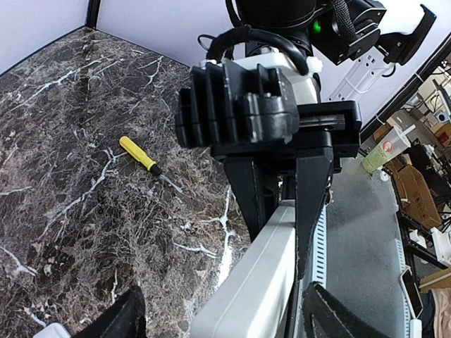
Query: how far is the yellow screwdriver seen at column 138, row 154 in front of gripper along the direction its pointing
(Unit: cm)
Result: around 31.2 centimeters
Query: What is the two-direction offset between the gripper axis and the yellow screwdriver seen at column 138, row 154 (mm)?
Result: 143 millimeters to the left, then 51 millimeters down
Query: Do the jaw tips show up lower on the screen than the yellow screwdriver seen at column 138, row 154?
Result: yes
